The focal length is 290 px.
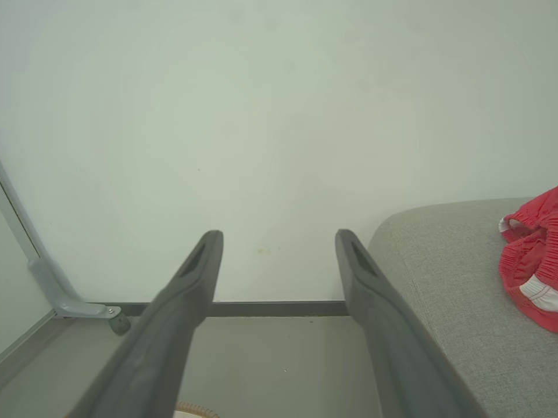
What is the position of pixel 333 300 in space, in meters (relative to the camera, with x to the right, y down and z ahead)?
(0.141, 0.235, 0.705)

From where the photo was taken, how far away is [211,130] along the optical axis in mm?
588

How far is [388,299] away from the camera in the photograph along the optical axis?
75 millimetres

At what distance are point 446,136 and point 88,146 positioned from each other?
2.425 ft

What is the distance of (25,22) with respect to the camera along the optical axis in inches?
22.26

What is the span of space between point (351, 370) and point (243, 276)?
335mm

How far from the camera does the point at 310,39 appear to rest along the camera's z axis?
19.50 inches

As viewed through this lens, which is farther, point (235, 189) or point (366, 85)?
point (235, 189)

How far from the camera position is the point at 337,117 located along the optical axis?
53.5 cm

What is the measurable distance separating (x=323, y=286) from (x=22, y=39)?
828mm

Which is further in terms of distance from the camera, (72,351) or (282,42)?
(72,351)

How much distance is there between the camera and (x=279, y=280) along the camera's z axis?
708 mm

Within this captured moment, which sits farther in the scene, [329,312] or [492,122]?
[329,312]

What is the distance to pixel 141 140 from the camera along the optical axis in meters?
0.623

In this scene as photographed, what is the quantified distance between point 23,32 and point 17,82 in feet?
0.343

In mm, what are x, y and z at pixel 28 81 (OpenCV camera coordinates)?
(-525, -268, 613)

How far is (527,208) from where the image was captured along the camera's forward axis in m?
0.325
